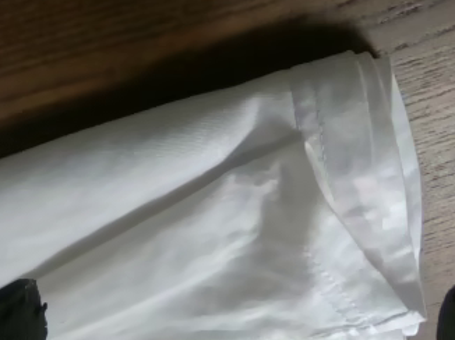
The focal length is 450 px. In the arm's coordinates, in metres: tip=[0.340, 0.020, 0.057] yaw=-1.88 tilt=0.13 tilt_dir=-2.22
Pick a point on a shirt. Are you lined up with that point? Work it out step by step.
Shirt: pixel (217, 254)
Where the gripper would land: (223, 185)
Error right in the picture ≈ -0.003 m
Error up in the picture ≈ -0.025 m
Picture right, in the arm's axes = (cos(yaw), sin(yaw)) = (cos(-1.88), sin(-1.88)) = (-0.304, -0.953)
Picture up, in the arm's axes = (-sin(yaw), cos(yaw)) = (0.953, -0.304)
Move = error right × picture right + error up × picture up = -0.003 × (-0.304, -0.953) + (-0.025) × (0.953, -0.304) = (-0.023, 0.010) m
Target = tip + move = (0.340, 0.020) + (-0.023, 0.010) = (0.317, 0.030) m
Distance to move = √((-0.023)² + 0.010²) = 0.025 m
Lined up (within 0.02 m)? 0.025 ≥ 0.02, so no
